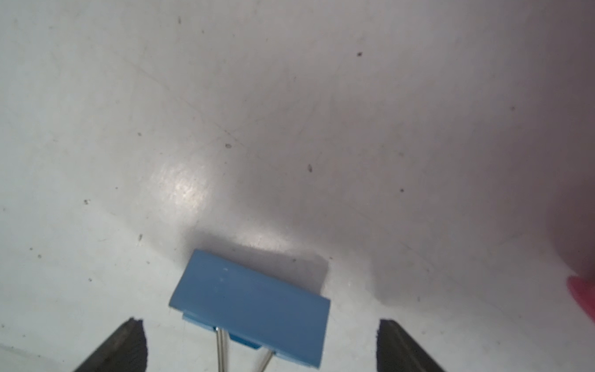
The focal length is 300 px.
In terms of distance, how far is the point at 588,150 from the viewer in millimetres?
93

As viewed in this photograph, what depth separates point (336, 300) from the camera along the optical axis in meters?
0.11

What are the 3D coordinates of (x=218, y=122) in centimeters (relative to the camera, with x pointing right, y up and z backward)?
(-2.6, 1.9, -9.2)

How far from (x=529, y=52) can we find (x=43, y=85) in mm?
147

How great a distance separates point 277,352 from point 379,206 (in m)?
0.06

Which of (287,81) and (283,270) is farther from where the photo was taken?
(283,270)

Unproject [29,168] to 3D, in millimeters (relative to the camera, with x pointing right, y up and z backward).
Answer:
(-100, 6, -99)

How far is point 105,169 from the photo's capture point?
0.10 metres

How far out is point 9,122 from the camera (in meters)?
0.09

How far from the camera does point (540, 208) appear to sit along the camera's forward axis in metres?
0.10

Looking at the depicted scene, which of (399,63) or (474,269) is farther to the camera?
(474,269)

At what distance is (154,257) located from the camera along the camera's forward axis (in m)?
0.11

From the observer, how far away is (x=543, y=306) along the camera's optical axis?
0.11m

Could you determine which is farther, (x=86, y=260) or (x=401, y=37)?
(x=86, y=260)

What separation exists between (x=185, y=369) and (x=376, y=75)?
133 mm

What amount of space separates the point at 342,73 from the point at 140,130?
68 millimetres

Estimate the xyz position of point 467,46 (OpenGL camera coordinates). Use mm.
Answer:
(45, 36, -85)

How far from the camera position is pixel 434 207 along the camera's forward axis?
10.0 centimetres

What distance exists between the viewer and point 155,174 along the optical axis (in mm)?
99

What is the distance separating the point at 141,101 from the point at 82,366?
70 mm

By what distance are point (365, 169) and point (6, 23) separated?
0.405ft
